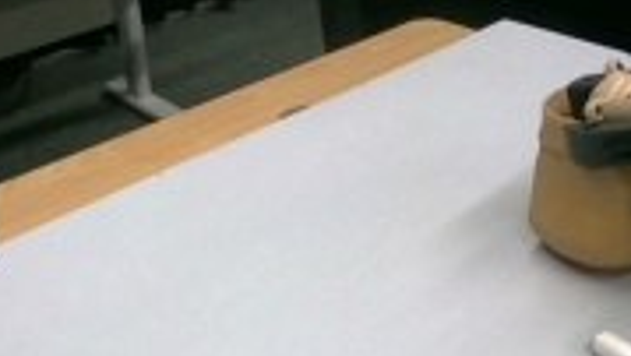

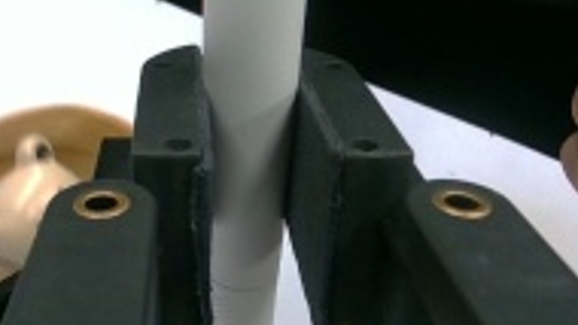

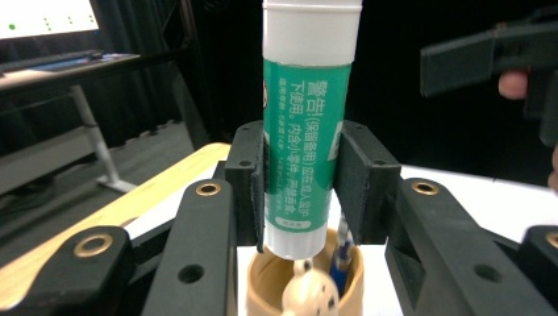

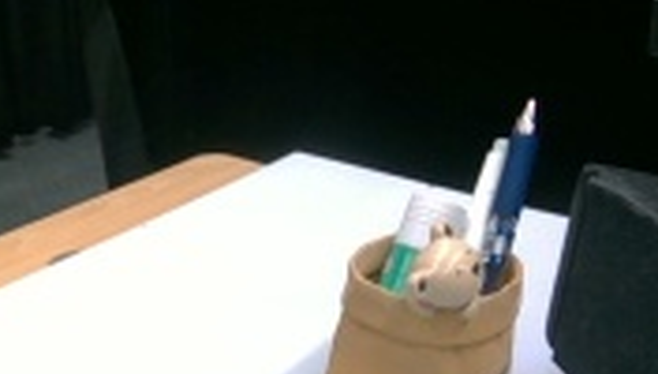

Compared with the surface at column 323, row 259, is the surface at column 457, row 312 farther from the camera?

No

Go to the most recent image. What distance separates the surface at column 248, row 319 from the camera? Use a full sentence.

In camera coordinates, the surface at column 248, row 319 has a depth of 46.0 centimeters.

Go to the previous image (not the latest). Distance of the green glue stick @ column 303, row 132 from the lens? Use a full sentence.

The green glue stick @ column 303, row 132 sits 9.0 centimeters from the camera.

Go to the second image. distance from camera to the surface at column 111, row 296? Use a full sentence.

The range from the camera to the surface at column 111, row 296 is 6.1 centimeters.

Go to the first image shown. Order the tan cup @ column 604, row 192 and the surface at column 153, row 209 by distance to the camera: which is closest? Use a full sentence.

When the tan cup @ column 604, row 192 and the surface at column 153, row 209 are compared by distance to the camera, the closer is the tan cup @ column 604, row 192.

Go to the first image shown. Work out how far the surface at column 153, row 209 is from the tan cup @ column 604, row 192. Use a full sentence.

From the surface at column 153, row 209 to the tan cup @ column 604, row 192 it is 25.9 centimeters.

